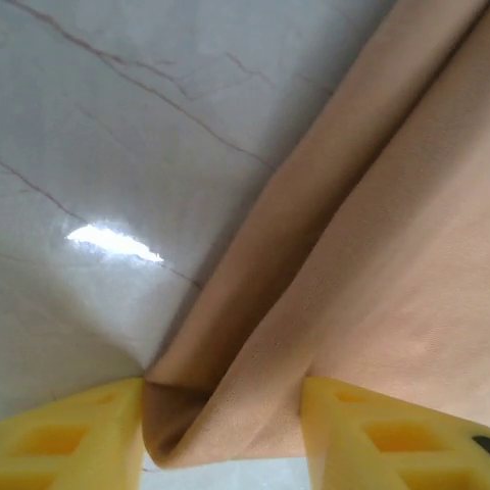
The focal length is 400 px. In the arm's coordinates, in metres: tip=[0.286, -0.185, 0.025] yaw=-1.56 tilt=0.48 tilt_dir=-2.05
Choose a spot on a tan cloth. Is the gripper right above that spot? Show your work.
Tan cloth: pixel (386, 267)
Where the gripper would land: (224, 397)
Offset right in the image ≈ 0.034 m
Offset up in the image ≈ 0.030 m
Image right, in the arm's axes = (cos(yaw), sin(yaw)) = (cos(-1.56), sin(-1.56)) = (0.011, -1.000)
Image up, in the arm's axes = (-sin(yaw), cos(yaw)) = (1.000, 0.011)
Move = offset right × image right + offset up × image up = 0.034 × (0.011, -1.000) + 0.030 × (1.000, 0.011) = (0.030, -0.034) m
Goal = tip + move = (0.286, -0.185) + (0.030, -0.034) = (0.316, -0.219) m
Distance to move = √(0.030² + (-0.034)²) = 0.045 m
Lined up (within 0.02 m)? 0.045 ≥ 0.02, so no
